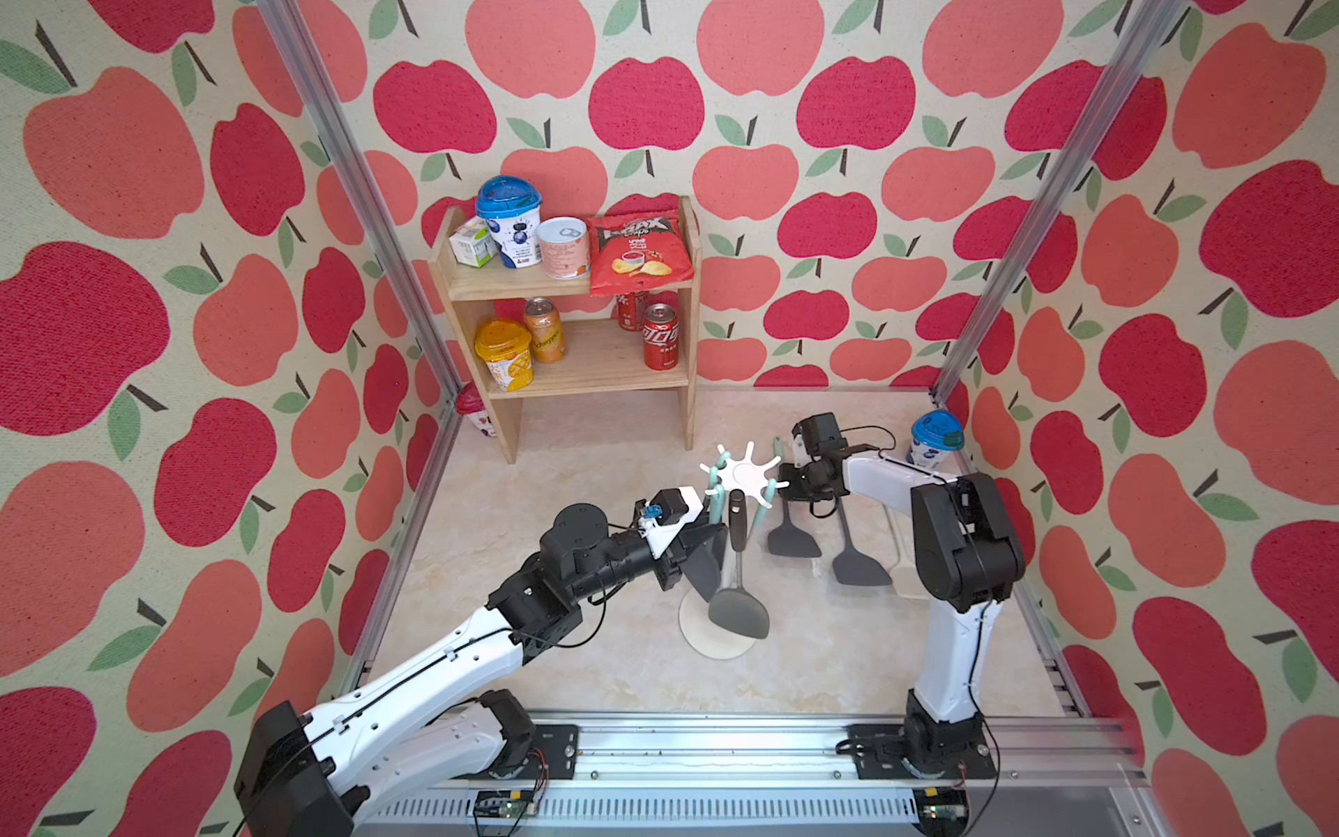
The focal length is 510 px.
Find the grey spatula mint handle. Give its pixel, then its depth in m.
(851, 568), 0.925 m
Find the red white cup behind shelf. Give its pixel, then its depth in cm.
(469, 403), 107.0 cm
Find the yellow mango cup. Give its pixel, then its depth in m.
(510, 364), 0.884 m
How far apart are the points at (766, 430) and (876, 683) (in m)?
0.550
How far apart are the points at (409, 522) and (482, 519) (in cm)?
17.9
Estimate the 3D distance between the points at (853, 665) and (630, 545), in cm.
49.3
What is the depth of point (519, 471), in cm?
108.7
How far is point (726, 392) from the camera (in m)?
1.251
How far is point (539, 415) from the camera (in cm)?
118.9
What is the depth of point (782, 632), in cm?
87.2
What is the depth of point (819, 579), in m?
0.930
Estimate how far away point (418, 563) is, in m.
0.957
